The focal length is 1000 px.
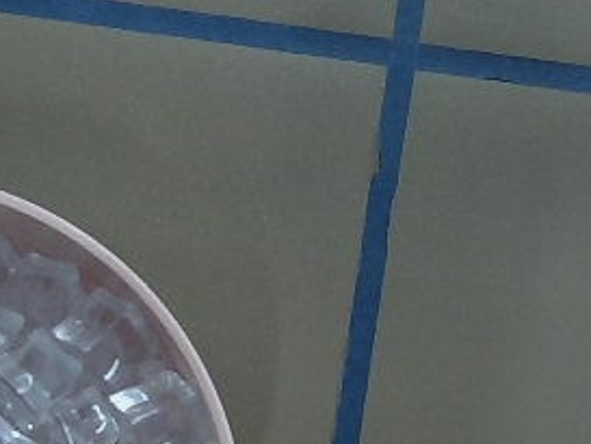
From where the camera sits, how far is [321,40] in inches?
15.06

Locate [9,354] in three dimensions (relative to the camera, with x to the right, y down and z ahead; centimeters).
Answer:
(-9.1, 4.2, 31.6)

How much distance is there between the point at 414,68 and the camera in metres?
0.381

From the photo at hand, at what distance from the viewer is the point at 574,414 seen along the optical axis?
0.366 metres

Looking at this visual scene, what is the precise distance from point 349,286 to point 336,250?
0.048 ft

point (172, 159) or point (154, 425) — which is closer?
point (154, 425)

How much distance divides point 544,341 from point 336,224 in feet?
0.291

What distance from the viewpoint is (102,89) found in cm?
38.2

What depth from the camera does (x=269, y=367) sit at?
37.0cm

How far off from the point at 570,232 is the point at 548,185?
0.019m

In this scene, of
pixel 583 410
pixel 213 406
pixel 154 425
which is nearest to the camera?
pixel 213 406

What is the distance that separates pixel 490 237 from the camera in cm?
37.4

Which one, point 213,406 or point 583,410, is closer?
point 213,406

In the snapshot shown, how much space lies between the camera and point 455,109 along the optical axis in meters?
0.379

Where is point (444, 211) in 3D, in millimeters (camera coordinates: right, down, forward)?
(56, -4, 375)

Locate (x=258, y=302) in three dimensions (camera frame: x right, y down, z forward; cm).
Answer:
(-1.4, 3.0, 37.2)

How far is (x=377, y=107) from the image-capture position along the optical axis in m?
0.379

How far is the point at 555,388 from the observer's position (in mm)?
367

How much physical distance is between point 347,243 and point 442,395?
6.7 centimetres

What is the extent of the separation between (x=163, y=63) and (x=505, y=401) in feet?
0.588

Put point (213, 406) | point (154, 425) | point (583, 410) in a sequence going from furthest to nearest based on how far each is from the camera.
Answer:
1. point (583, 410)
2. point (154, 425)
3. point (213, 406)

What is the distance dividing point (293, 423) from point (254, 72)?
132 millimetres
